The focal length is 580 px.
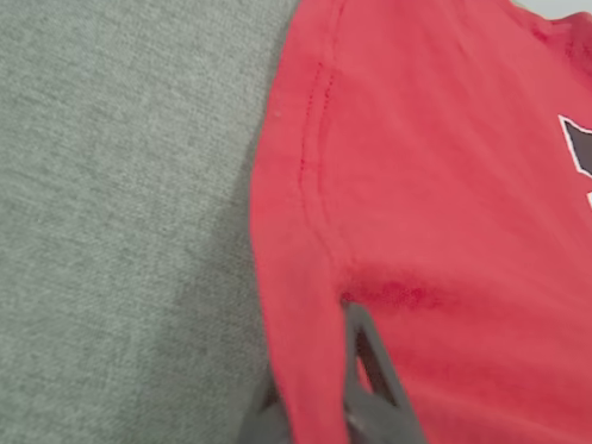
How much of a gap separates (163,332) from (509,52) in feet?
0.745

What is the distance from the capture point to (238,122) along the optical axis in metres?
0.170

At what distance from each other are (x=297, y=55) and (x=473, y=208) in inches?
2.99

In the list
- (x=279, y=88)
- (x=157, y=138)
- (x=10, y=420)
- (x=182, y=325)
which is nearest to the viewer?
(x=10, y=420)

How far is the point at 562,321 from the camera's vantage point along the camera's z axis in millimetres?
176

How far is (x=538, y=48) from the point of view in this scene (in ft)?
1.033

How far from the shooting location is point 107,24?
165 mm

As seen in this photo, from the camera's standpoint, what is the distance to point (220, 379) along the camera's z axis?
5.03 inches

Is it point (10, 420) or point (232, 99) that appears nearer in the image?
point (10, 420)

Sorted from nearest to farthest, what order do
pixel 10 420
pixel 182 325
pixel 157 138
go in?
pixel 10 420 < pixel 182 325 < pixel 157 138

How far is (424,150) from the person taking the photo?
0.197 metres

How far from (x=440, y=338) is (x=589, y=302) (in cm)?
7.7

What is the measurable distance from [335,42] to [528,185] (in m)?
0.088

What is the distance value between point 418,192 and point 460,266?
30 millimetres

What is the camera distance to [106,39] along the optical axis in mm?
162

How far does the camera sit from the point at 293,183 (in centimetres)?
15.6

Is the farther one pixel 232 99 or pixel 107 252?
pixel 232 99

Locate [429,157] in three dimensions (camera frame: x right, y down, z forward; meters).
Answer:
(0.045, -0.021, 0.196)

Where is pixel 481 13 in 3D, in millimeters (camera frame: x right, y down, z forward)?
(90, -99, 290)

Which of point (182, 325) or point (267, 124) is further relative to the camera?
point (267, 124)

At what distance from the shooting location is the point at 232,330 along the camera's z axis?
0.443 feet

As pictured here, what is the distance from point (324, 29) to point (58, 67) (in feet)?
0.316

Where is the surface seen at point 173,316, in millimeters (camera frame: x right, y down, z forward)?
(-28, 21, 130)
